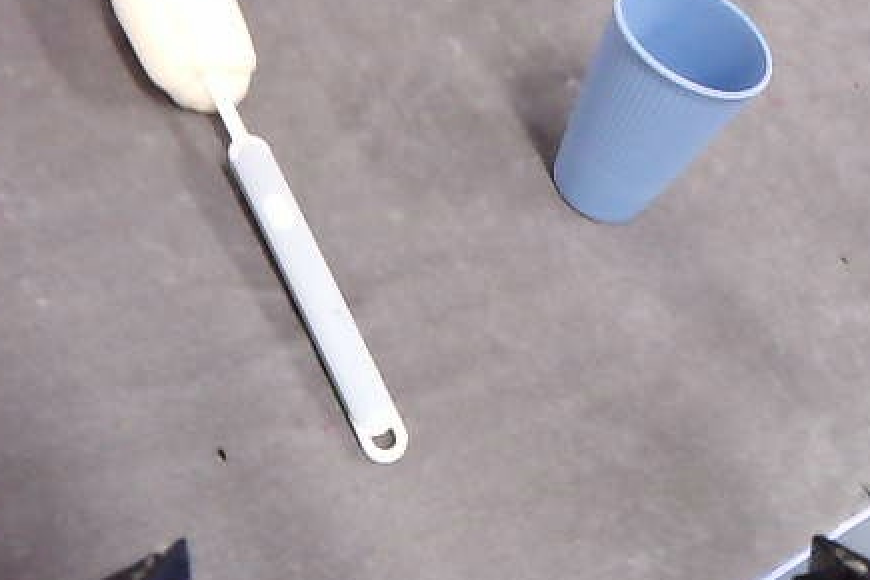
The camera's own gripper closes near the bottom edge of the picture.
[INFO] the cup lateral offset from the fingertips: right 0.087 m
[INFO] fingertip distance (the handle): 0.269 m
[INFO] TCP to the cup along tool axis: 0.387 m
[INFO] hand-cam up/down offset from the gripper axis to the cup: up 0.075 m
